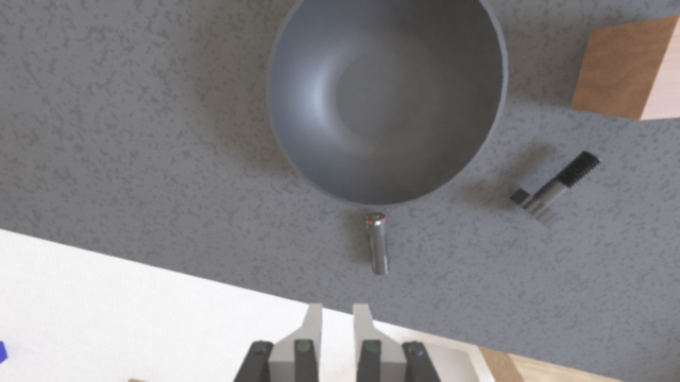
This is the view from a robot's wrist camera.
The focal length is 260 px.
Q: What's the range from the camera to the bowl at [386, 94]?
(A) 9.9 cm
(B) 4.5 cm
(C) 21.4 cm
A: C
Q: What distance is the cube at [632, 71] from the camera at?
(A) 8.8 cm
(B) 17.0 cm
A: B
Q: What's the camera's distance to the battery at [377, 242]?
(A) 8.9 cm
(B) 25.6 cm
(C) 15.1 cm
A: B
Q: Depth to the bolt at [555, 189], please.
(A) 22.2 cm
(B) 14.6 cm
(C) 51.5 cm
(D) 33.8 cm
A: A
